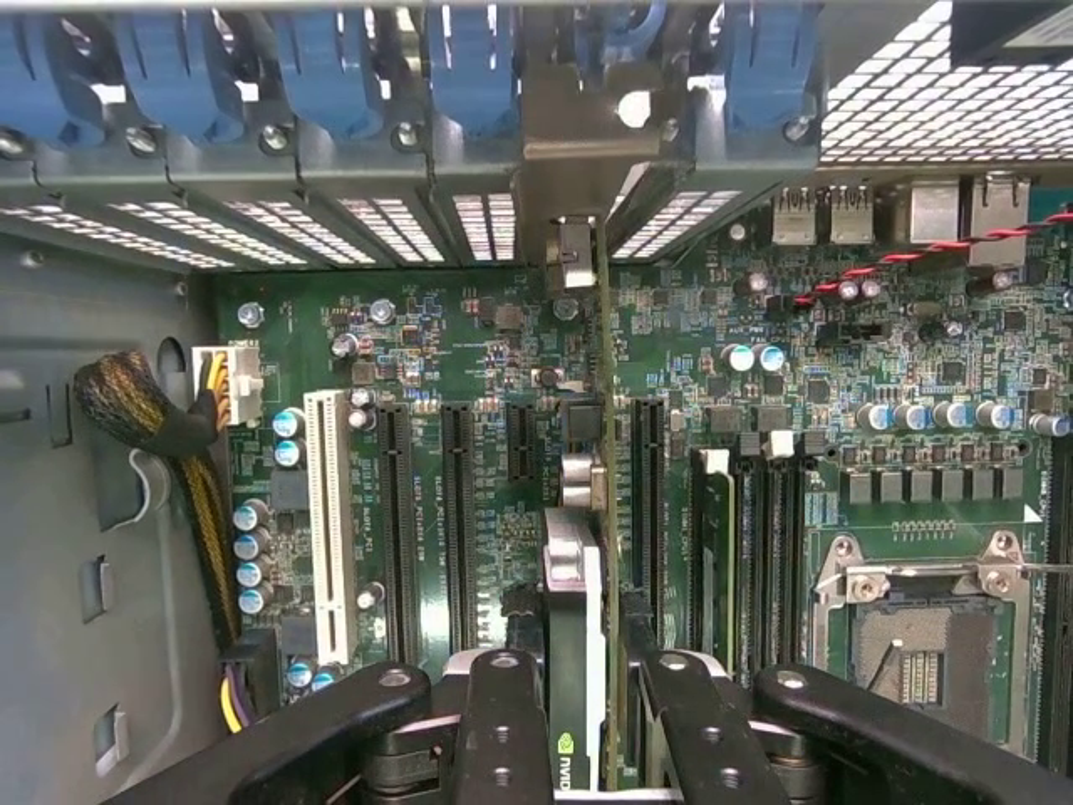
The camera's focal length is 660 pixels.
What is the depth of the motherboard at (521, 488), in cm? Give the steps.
Real span: about 27.4 cm
Opposite edges: (232, 487), (1049, 492)
Apparent span = sqrt((1049 - 232)^2 + (492 - 487)^2) = 817 px
Distance from the camera = focal length * real span / apparent span = 660 * 27.4 / 817 = 22.1 cm
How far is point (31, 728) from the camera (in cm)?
13.5
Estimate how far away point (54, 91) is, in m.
0.09
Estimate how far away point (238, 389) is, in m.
0.19
